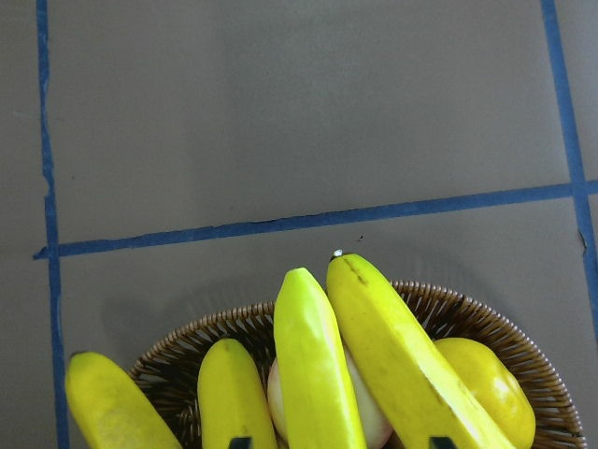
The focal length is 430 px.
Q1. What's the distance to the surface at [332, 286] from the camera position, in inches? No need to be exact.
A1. That's 10in.

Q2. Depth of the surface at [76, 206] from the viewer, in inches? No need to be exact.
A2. Maybe 14in.

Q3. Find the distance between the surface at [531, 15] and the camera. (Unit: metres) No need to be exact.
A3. About 0.32m from the camera.

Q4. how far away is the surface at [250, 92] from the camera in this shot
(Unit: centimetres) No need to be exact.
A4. Around 34cm.

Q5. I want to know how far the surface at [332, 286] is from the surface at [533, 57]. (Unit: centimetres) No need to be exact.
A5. Roughly 23cm in a straight line.

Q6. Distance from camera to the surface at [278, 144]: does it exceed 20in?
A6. no

